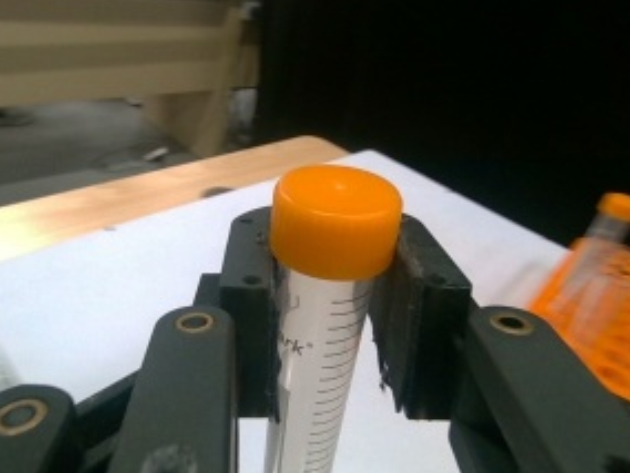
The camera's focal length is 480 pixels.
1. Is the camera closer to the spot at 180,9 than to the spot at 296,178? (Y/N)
N
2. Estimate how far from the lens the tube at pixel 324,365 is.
9.6 cm
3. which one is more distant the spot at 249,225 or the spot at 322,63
the spot at 322,63
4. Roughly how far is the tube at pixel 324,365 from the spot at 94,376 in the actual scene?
22.9 cm
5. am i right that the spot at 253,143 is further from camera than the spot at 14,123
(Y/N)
N
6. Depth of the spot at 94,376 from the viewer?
27.4 cm
